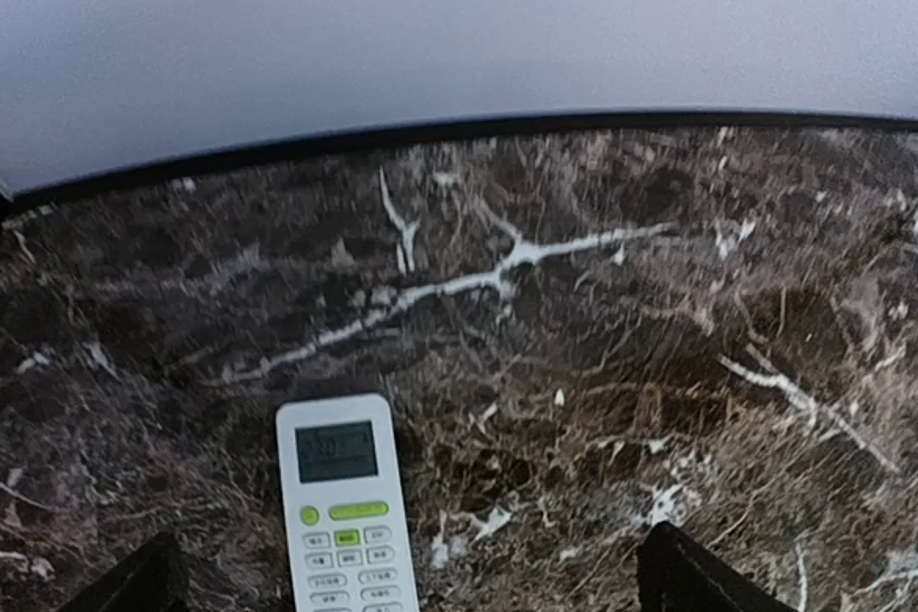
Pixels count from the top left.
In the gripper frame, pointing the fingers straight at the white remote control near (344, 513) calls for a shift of 0.029 metres to the left and 0.102 metres down.
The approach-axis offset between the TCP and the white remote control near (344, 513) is 0.103 metres.
